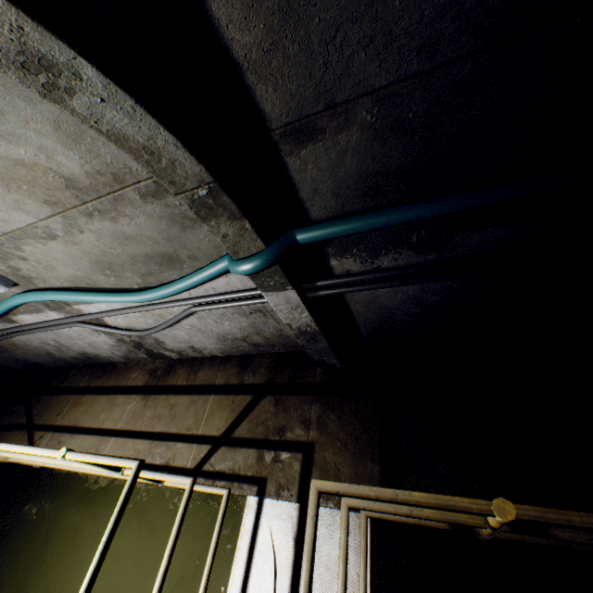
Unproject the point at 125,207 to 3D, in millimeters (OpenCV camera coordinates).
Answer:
(-1115, -583, 1934)

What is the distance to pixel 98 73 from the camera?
928 mm

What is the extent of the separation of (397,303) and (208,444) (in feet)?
7.64

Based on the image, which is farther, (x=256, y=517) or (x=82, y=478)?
(x=82, y=478)

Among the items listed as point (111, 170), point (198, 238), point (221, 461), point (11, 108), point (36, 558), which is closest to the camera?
point (11, 108)

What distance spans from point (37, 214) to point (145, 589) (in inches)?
159

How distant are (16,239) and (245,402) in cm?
245

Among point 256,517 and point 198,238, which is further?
point 256,517

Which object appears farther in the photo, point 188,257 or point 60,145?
point 188,257

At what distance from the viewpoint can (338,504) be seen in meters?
2.28

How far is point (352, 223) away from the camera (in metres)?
1.67

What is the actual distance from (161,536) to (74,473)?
2.04 m

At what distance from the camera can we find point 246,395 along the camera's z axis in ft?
10.6

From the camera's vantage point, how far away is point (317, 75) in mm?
1168

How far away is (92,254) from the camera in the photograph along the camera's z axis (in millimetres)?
2439

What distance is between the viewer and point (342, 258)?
6.89ft

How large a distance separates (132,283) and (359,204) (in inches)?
85.5

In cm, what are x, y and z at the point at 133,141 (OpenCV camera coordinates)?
(-66, -63, 121)

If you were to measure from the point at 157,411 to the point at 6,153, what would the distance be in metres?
2.94

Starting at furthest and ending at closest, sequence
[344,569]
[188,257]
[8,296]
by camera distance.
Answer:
[8,296], [188,257], [344,569]

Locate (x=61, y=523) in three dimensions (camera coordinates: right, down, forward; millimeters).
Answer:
(-3367, 3247, 4250)

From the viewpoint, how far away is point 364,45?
107 cm

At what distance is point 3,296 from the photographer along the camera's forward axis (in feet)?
10.8
